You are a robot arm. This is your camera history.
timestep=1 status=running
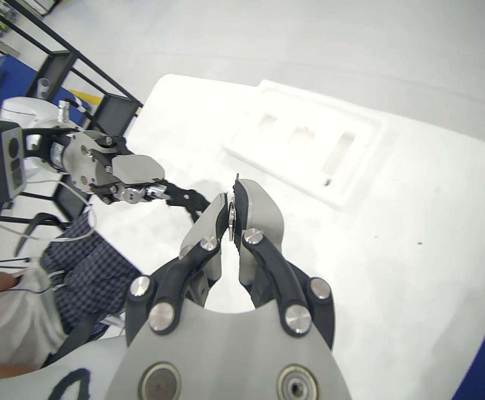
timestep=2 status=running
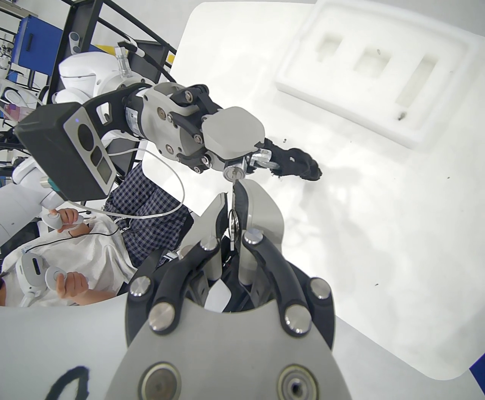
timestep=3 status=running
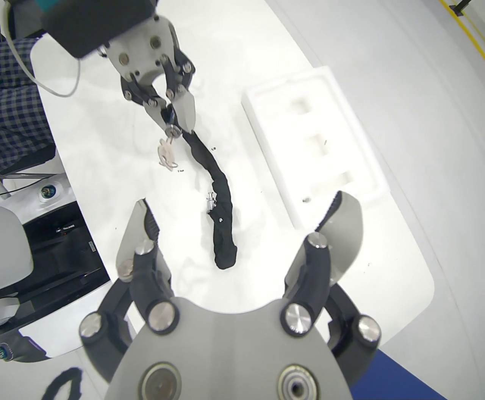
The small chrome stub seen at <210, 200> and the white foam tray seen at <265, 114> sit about 21.0 cm from each other.
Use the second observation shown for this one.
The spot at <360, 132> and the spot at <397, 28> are 19.6 cm apart.
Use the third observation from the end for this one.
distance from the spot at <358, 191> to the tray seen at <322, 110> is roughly 19.2 cm
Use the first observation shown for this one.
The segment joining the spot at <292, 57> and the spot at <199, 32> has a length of 92.7 cm.
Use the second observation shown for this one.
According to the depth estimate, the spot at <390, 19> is 29.2 cm from the camera.
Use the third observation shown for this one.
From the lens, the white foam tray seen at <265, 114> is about 36.7 cm away.
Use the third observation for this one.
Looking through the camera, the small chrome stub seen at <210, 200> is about 36.9 cm away.
